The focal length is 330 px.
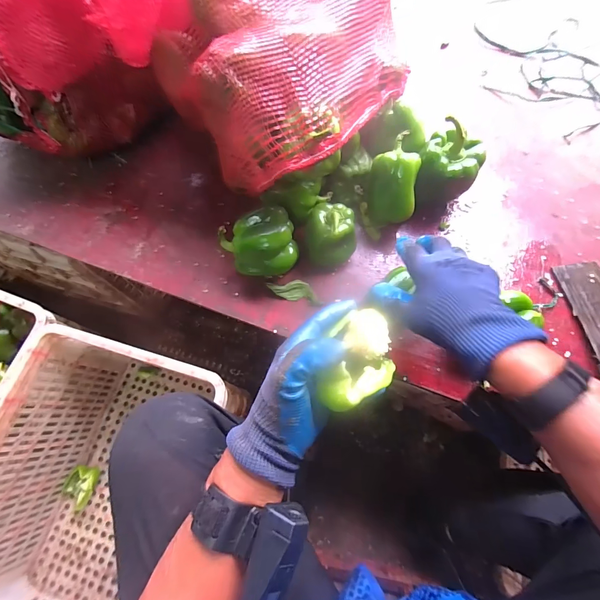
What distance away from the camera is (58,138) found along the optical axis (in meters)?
0.504

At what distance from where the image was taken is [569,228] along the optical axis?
497mm

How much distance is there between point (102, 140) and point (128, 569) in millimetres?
589

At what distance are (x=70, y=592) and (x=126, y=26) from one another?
98.4 cm

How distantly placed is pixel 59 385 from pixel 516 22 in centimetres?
117.2

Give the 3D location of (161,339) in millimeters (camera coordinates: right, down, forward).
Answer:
(-354, 101, 836)

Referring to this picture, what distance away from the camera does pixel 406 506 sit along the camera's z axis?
671 millimetres

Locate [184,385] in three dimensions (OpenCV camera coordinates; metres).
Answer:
(-0.282, 0.209, 0.797)

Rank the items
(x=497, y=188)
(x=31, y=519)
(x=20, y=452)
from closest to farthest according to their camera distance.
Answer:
(x=497, y=188) → (x=20, y=452) → (x=31, y=519)

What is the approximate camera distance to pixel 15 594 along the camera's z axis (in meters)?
0.624

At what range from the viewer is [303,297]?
0.488 m

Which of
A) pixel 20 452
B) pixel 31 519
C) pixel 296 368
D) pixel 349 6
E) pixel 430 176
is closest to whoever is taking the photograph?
pixel 296 368

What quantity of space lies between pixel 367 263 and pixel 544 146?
1.216 ft

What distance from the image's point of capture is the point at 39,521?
66.7 cm

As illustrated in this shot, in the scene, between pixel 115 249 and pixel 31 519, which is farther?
pixel 31 519

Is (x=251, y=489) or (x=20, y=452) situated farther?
(x=20, y=452)

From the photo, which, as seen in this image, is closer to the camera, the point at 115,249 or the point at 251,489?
the point at 251,489

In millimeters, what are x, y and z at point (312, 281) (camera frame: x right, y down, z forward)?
(19, -29, 509)

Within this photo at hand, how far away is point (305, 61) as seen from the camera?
0.352m

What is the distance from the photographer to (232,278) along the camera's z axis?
50.2 cm

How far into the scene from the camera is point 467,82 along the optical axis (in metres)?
0.630

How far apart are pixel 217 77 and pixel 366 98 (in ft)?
0.586

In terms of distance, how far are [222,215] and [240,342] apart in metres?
0.398
